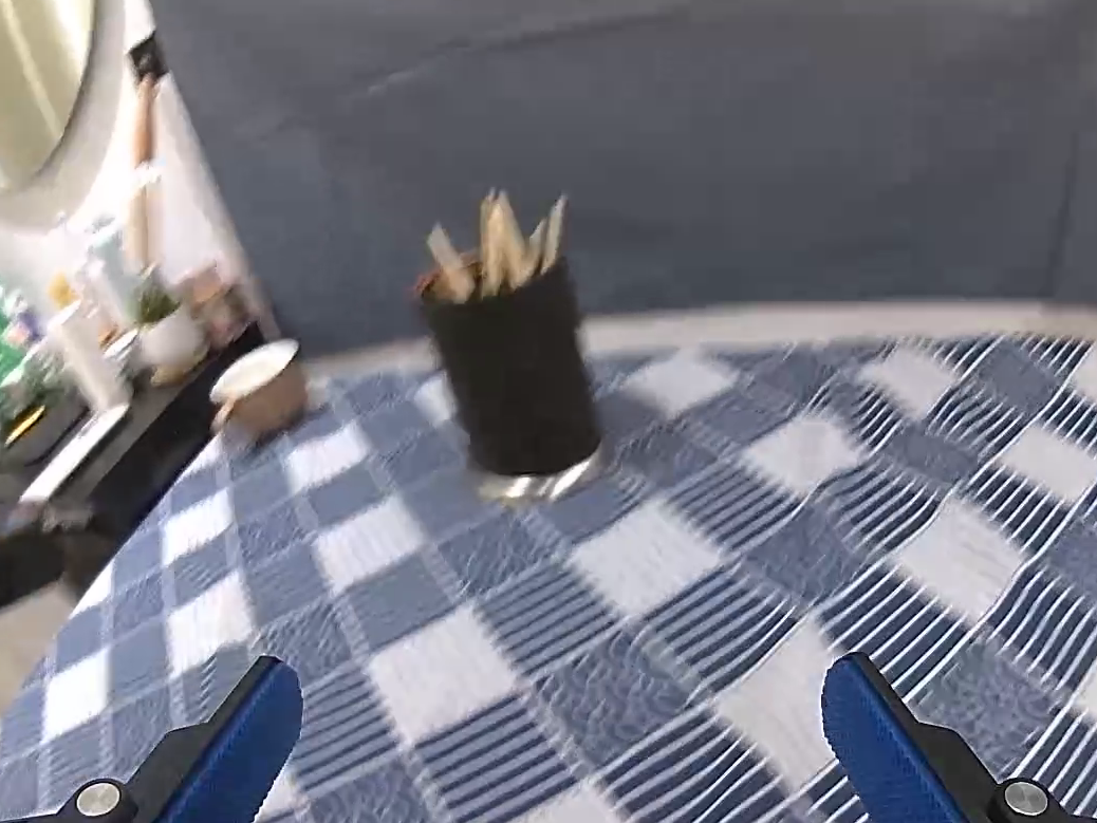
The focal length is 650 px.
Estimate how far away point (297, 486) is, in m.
0.58
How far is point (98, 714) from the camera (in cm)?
39.3
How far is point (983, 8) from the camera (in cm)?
35.8
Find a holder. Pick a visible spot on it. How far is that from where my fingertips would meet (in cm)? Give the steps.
Where the fingertips would meet: at (558, 658), depth: about 12.9 cm
Holder: at (519, 386), depth: about 43.7 cm
Forward = object depth - fingertip depth = 43.7 - 12.9 = 30.8 cm
Right of the fingertips: about -2.4 cm
Down from the fingertips: about -9.9 cm
Straight-line distance = sqrt(forward^2 + right^2 + down^2) = sqrt(30.8^2 + (-2.4)^2 + (-9.9)^2) = 32.4 cm
